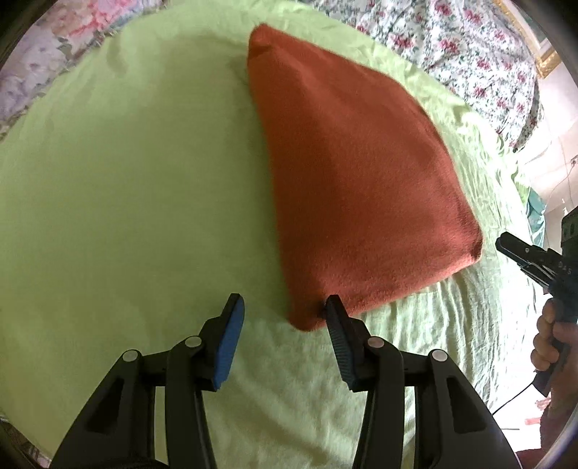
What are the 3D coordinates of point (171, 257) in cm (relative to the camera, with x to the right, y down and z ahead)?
(-7.1, 0.9, 12.5)

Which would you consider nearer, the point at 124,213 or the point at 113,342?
the point at 113,342

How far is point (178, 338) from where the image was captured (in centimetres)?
11.3

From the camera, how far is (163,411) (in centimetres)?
9.2

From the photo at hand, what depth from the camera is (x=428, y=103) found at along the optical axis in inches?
12.55

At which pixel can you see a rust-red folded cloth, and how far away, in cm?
[354, 173], 14.0 cm

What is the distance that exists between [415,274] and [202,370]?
158 millimetres

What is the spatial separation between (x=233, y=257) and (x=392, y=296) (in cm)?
11.5

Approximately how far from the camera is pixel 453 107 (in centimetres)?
33.6

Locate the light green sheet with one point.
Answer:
(126,202)

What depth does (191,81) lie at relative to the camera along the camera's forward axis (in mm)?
168

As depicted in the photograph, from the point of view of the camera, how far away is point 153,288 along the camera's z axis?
11.6 cm

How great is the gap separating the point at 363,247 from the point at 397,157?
0.094 m

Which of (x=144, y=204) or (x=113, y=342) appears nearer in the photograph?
(x=113, y=342)

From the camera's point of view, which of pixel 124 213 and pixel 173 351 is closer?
pixel 173 351

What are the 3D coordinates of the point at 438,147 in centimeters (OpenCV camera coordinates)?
(18.4, -11.4, 20.2)

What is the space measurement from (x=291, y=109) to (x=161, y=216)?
0.118m

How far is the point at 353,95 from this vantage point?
0.175 m

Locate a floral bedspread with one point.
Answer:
(470,54)

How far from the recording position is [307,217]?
0.130m
